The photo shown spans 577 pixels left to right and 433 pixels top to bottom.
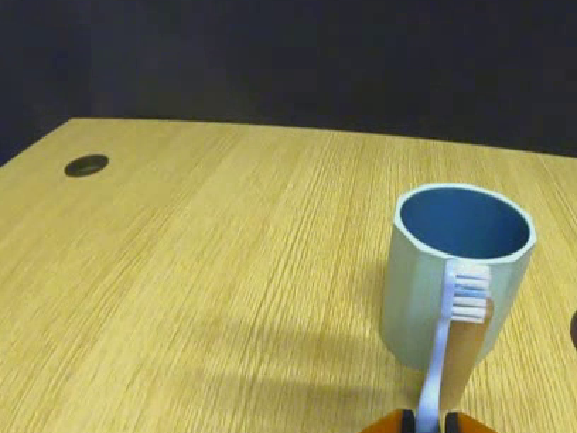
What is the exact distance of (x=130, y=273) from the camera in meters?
0.352

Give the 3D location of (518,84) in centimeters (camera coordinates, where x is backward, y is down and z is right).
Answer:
(-44.3, -17.5, 25.0)

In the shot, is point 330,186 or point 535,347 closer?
point 535,347

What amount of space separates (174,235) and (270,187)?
0.115 metres

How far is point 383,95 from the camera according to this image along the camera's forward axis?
495 mm

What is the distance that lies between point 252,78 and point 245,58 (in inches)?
1.17

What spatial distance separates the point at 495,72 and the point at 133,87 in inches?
17.82

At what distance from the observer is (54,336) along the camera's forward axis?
29.3 cm

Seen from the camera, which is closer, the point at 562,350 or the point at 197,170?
the point at 562,350

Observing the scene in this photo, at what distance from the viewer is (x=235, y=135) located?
55.0 centimetres

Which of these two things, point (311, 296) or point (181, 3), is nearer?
point (311, 296)

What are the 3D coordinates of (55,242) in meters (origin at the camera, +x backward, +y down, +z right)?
(-0.390, 0.025, -0.225)

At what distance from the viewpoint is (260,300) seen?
1.063ft

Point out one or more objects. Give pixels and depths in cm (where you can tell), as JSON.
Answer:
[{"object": "toothbrush", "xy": [441, 351]}, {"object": "tabletop", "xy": [119, 358], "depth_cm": 27.8}]

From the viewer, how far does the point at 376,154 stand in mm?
498

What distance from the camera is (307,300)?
321 millimetres

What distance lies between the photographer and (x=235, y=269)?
35.5cm

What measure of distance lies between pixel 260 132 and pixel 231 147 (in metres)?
0.050
